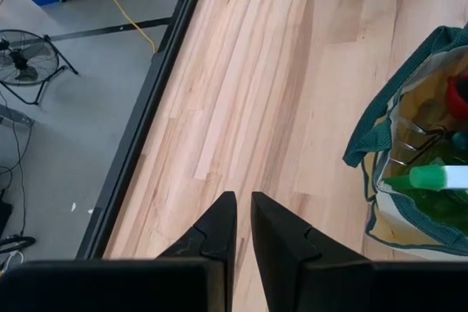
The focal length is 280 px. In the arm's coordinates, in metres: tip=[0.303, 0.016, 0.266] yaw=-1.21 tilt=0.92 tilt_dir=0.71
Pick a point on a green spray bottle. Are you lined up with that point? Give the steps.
Green spray bottle: pixel (451, 177)
Spot straight below the gripper: (324, 275)
Error right in the image ≈ 0.101 m
Error up in the image ≈ 0.036 m
Image right, in the arm's axes = (cos(yaw), sin(yaw)) = (cos(-1.21), sin(-1.21)) = (0.353, -0.936)
Image up, in the arm's axes = (-sin(yaw), cos(yaw)) = (0.936, 0.353)
Move = error right × image right + error up × image up = 0.101 × (0.353, -0.936) + 0.036 × (0.936, 0.353) = (0.069, -0.082) m
New position = tip + move = (0.303, 0.016) + (0.069, -0.082) = (0.372, -0.066) m
Distance to move = √(0.069² + (-0.082)²) = 0.107 m
Lined up (within 0.02 m)? 0.107 ≥ 0.02, so no
